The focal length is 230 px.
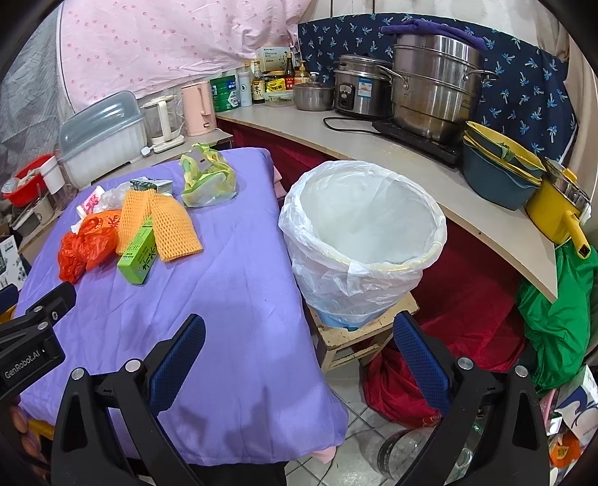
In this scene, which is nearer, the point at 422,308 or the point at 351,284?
the point at 351,284

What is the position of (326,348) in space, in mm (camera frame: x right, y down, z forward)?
(57, 212, 476)

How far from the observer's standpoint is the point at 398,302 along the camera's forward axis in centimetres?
53.3

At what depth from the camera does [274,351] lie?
0.234 metres

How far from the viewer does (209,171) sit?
39.2 cm

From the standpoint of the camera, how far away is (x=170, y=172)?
521mm

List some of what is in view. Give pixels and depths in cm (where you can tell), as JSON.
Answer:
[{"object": "counter", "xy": [374, 142], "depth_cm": 57.0}, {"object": "white bag", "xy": [363, 231], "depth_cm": 51.8}, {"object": "green bag", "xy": [557, 321]}]

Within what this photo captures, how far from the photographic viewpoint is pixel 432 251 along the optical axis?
0.944 feet

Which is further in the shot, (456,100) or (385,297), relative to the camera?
(456,100)

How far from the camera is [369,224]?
1.650ft

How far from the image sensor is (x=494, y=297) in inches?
15.71

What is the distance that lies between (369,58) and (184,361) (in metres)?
0.942

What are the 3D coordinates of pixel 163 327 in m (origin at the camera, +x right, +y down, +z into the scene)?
(-0.170, 0.094, 0.239)

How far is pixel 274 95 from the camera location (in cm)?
85.8

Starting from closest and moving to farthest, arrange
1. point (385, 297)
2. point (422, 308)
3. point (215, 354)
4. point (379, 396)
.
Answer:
point (215, 354) → point (385, 297) → point (422, 308) → point (379, 396)

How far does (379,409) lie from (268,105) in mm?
1361

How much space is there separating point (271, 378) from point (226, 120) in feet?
3.388

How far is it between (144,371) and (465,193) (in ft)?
1.845
